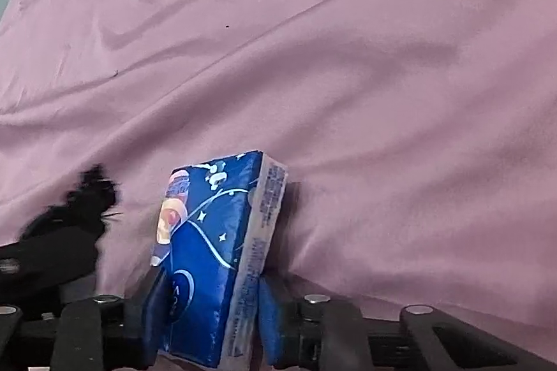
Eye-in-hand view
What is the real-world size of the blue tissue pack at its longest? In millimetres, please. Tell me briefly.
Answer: Roughly 60 millimeters.
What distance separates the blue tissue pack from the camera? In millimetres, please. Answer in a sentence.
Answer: I'd say 134 millimeters.
